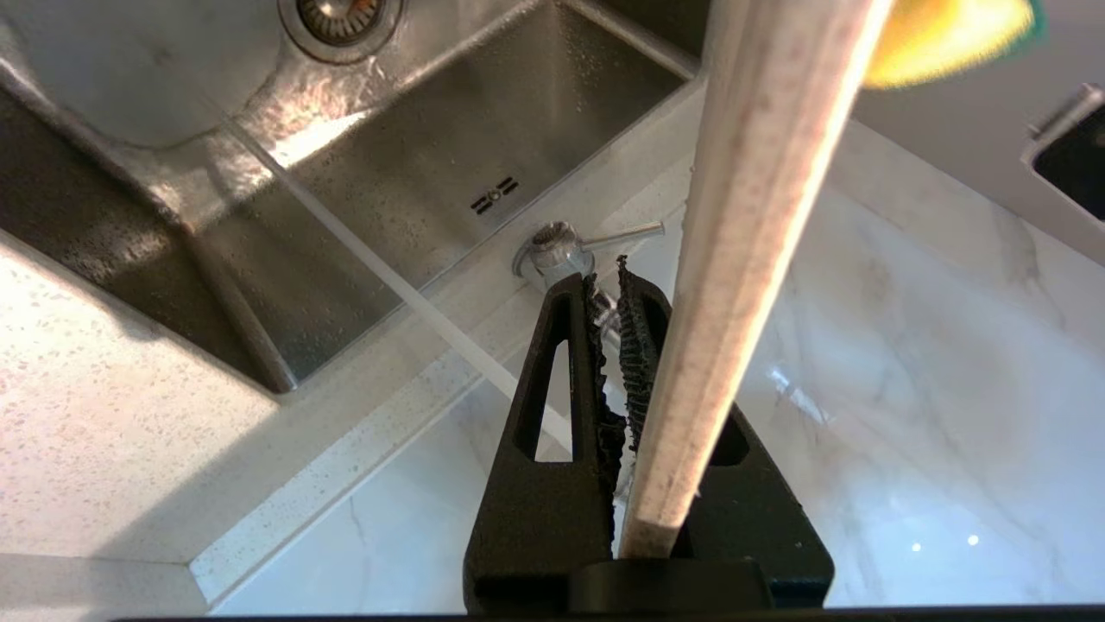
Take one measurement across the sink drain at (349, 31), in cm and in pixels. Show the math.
Physical span ≈ 9.6 cm
Endpoints: (287, 31), (393, 31)
Span in pixels = 393 − 287 = 106 px
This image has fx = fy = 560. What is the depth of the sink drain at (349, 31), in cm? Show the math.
Distance from the camera = focal length × physical span / span in pixels = 560 × 9.6 / 106 = 50.7 cm
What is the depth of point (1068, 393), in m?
0.510
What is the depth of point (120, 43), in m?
0.388
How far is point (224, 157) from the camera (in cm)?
48.8
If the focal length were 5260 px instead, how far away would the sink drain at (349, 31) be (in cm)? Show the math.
Distance from the camera = focal length × physical span / span in pixels = 5260 × 9.6 / 106 = 476.4 cm
